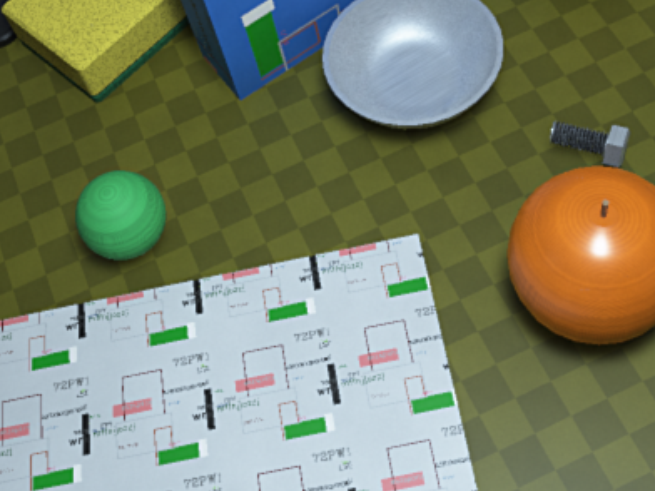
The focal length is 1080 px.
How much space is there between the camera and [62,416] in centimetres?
49.9

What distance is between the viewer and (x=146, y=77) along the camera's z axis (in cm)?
58.4

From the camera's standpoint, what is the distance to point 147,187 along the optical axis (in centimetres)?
51.0

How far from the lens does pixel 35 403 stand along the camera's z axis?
19.86 inches

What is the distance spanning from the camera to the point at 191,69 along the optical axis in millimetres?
582

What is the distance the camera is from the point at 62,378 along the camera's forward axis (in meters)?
0.508
